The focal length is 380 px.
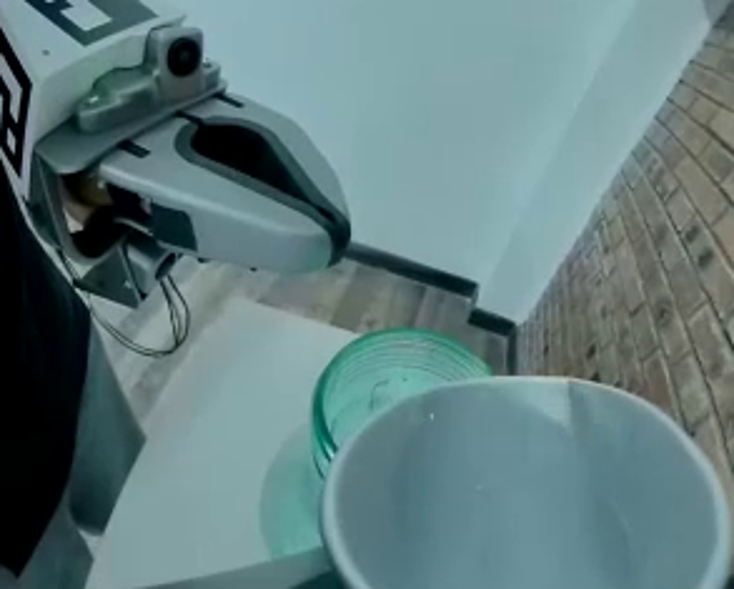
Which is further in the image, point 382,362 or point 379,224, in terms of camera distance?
point 379,224

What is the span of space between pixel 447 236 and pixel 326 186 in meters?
1.336

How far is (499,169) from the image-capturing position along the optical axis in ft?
3.978

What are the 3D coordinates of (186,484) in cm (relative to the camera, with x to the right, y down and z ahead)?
(-16.3, 15.1, 31.1)

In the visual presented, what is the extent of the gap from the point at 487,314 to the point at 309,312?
70.9 cm

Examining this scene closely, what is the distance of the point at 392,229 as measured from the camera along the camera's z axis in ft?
5.031

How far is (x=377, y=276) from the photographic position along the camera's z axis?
5.595 ft

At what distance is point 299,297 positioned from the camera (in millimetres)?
1609

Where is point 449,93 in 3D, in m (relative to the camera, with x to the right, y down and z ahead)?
(0.219, -0.634, 1.139)

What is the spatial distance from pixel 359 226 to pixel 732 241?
1.327m

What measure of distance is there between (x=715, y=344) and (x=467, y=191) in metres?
1.050

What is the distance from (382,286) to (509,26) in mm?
1075

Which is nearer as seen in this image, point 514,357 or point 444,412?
point 444,412

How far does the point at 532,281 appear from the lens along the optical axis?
1.320 m

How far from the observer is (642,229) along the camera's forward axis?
0.679m

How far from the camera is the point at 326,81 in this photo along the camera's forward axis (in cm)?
126.2

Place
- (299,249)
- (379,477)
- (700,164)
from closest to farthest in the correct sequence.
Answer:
(379,477)
(299,249)
(700,164)

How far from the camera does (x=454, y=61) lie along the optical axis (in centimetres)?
107.3

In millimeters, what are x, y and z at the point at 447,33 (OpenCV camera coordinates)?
(178, -773, 1032)

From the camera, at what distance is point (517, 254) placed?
4.243 feet

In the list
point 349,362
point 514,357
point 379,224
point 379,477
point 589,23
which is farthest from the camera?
point 379,224

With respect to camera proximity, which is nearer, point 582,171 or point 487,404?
point 487,404

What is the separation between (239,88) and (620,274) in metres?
1.399
